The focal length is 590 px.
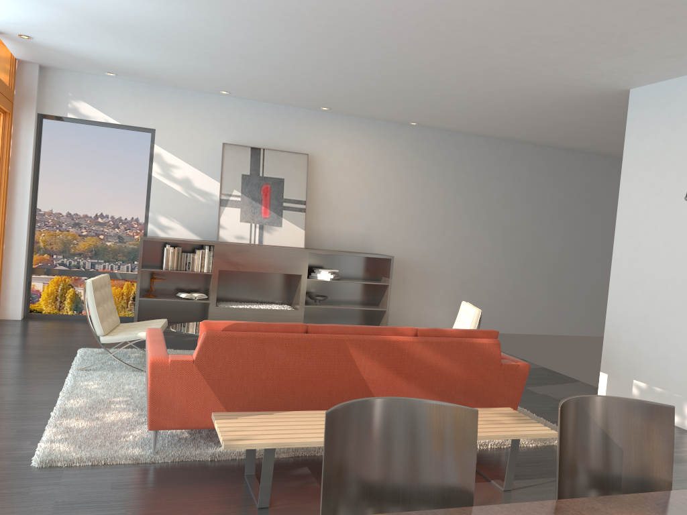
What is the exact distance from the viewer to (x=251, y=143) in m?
8.29

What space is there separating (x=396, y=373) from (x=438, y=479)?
213 cm

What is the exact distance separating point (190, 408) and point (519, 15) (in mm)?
3557

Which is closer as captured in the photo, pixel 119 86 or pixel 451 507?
pixel 451 507

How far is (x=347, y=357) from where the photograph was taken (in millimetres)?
3757

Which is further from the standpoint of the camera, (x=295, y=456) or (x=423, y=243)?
(x=423, y=243)

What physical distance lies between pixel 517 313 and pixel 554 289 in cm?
82

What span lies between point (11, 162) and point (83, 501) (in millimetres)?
5583

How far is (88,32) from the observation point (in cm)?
576

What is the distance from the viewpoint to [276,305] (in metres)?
7.86

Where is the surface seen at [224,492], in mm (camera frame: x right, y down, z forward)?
(-639, 1289, 3191)

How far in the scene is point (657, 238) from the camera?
5590mm

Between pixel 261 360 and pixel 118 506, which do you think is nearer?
pixel 118 506

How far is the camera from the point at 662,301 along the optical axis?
5490 millimetres

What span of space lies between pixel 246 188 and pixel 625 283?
480 cm

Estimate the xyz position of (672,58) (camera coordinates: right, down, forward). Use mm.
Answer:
(2761, -1631, 4993)

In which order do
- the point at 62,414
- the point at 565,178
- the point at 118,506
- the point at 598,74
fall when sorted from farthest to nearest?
the point at 565,178 > the point at 598,74 > the point at 62,414 > the point at 118,506

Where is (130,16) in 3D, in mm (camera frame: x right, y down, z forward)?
(-1851, -2051, 5171)

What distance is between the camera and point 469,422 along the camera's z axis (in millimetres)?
1760

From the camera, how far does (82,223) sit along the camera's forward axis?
771cm

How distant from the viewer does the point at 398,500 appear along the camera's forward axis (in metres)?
1.77

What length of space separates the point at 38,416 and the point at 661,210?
5.50 metres

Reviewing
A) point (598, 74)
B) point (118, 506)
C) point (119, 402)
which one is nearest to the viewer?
point (118, 506)
